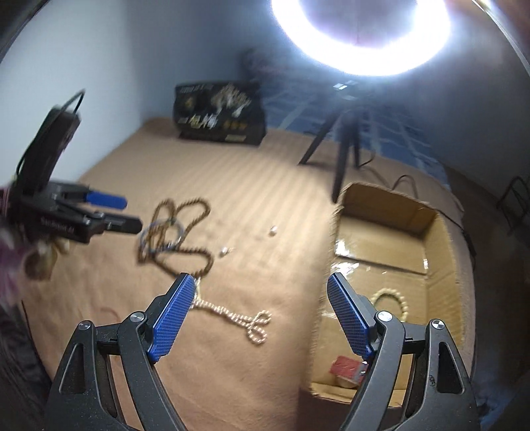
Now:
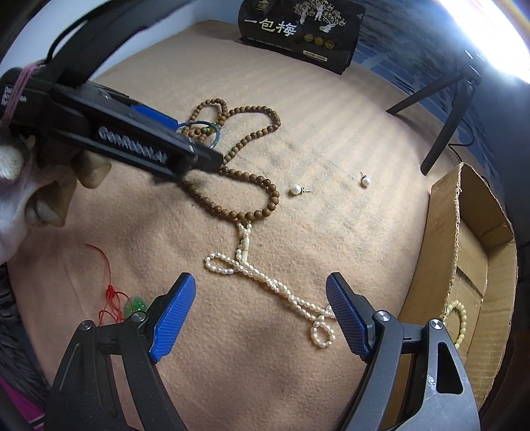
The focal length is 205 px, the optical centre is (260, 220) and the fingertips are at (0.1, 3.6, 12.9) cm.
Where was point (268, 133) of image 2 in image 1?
[203, 217]
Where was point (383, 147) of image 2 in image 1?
[292, 198]
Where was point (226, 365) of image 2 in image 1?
[200, 365]
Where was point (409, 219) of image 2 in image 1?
[316, 244]
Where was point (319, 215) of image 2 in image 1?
[241, 262]
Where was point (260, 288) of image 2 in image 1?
[211, 313]
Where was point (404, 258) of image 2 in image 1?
[314, 273]
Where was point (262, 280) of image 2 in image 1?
[211, 308]
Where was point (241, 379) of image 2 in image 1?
[212, 374]
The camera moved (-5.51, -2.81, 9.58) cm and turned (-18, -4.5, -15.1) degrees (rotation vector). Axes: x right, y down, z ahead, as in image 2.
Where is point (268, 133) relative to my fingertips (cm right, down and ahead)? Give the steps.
Match in image 1: (203, 217)
Lens distortion: small
Corrected for the turn = (203, 217) rotated by (18, 4.5, 15.1) degrees = (228, 138)
Disparity in x = 228 - 268 = -40 px
Pixels from centre = 228 - 260 = -32 px
Depth = (focal length * move right - pixels from centre * move ahead) / disparity = (205 * (-5.51) - (-32) * 9.58) / (-40) = (-1129.55 - (-306.56)) / (-40) = -822.99 / (-40) = 20.6 cm
Right of the camera: about 0.8 cm
Down from the camera: about -9.4 cm
From the fingertips = (right, down, depth) - fingertips = (0.8, -9.4, 20.6) - (0.1, 3.6, 12.9) = (0.7, -13.0, 7.7) cm
Is that point where the fingertips would close? no
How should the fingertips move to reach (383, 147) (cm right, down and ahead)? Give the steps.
Match in image 1: (292, 198)
Lens distortion: too large to triangulate
Depth by eye: about 20.6 cm
Right of the camera: about 15.0 cm
Down from the camera: about -8.9 cm
From the fingertips = (right, down, depth) - fingertips = (15.0, -8.9, 20.6) - (0.1, 3.6, 12.9) = (14.9, -12.5, 7.7) cm
Is that point where the fingertips would close? no
